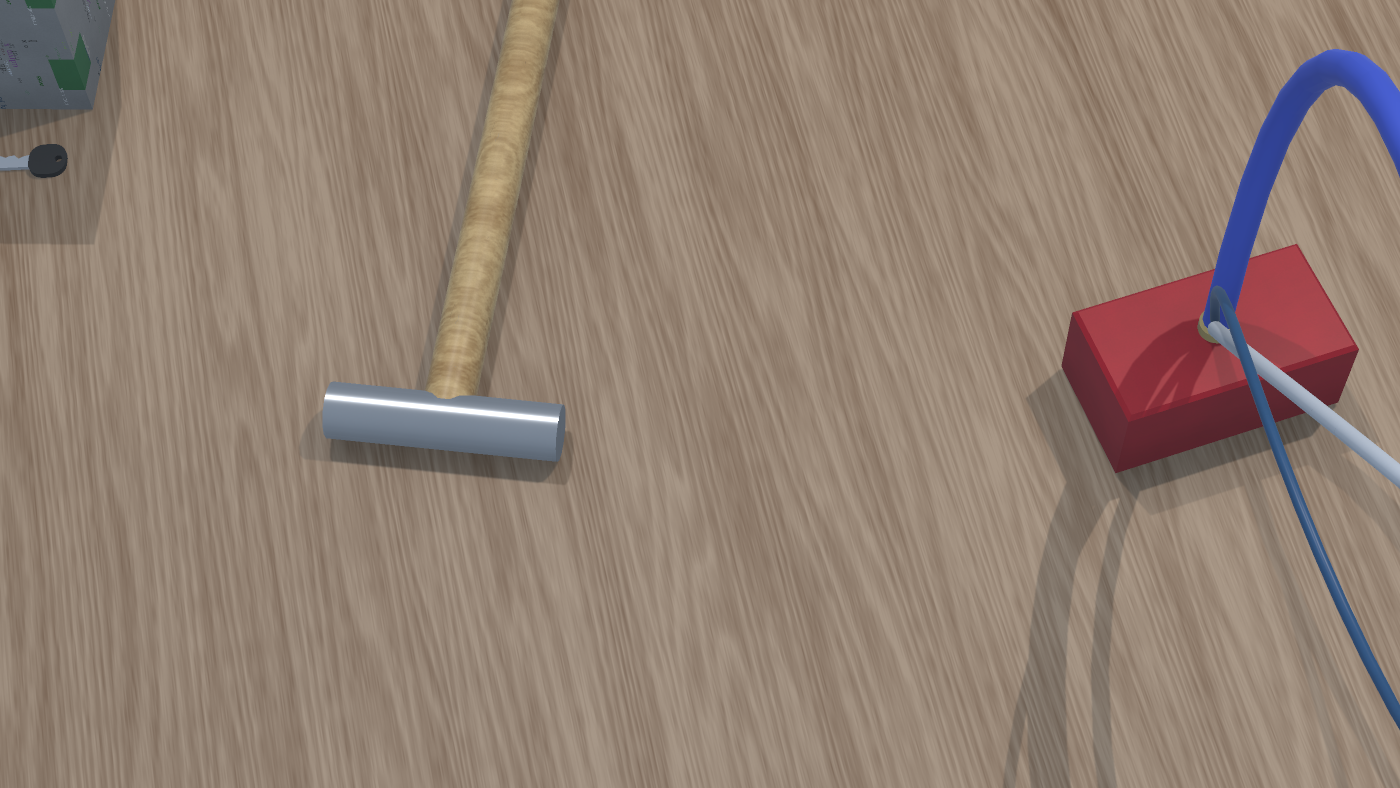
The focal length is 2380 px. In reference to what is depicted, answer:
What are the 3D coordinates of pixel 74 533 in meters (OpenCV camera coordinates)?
(-0.289, 0.065, 1.101)

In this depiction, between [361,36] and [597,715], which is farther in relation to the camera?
[361,36]

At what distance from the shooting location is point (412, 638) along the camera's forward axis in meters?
1.07

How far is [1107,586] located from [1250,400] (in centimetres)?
10.9

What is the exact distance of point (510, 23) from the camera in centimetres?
122.8

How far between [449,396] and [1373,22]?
1.728 ft

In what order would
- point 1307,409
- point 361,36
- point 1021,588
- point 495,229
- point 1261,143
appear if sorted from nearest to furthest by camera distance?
1. point 1307,409
2. point 1261,143
3. point 1021,588
4. point 495,229
5. point 361,36

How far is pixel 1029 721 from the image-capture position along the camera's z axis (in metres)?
1.04

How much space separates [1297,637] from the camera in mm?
1060

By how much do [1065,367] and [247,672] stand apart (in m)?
0.41

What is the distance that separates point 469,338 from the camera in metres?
1.12

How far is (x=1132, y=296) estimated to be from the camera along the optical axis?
3.601ft

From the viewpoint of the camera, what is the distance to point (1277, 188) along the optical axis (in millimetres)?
1190

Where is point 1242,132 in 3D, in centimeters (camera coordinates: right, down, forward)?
(27.6, -13.3, 120.9)

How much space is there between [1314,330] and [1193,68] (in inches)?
8.01

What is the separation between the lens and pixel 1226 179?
1194mm

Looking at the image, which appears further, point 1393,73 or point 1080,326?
point 1393,73

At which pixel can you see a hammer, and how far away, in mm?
(472, 290), 1137 mm
